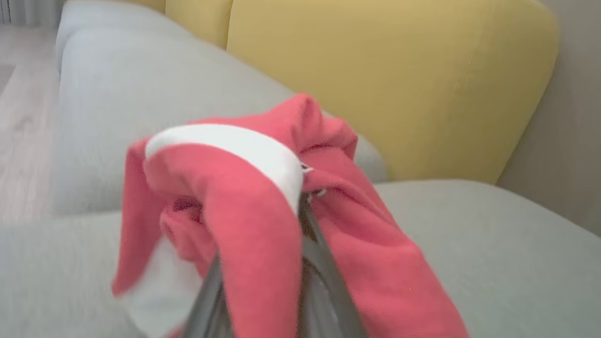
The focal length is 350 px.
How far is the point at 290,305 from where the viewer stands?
0.224 feet

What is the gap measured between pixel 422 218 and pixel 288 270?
14.42 inches

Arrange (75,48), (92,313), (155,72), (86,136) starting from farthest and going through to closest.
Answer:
(75,48), (155,72), (86,136), (92,313)

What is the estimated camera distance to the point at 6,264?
8.58 inches

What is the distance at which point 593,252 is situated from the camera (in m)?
0.43

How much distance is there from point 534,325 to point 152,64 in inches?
33.10

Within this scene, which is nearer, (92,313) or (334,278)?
(334,278)

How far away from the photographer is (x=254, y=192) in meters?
0.08

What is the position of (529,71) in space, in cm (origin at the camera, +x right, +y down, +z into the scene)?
(44.8, -19.1, 70.2)

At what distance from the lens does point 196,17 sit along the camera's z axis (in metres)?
1.75

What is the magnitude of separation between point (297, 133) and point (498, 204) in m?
0.49

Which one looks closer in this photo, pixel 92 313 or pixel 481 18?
pixel 92 313

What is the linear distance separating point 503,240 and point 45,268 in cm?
44.1

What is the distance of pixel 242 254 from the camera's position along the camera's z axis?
6.9 cm

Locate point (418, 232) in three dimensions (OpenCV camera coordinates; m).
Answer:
(0.122, 0.067, 0.370)

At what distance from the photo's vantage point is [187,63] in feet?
2.95

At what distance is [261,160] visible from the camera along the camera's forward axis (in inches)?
3.24

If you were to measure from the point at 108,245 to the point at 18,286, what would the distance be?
0.06 metres

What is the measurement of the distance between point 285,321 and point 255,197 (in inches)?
1.01

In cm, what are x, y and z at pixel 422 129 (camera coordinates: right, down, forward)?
(23.7, -7.7, 69.5)

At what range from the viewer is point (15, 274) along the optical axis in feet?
0.69

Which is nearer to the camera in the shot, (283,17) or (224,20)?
(283,17)

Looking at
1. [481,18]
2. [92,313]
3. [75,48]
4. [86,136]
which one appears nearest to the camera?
[92,313]
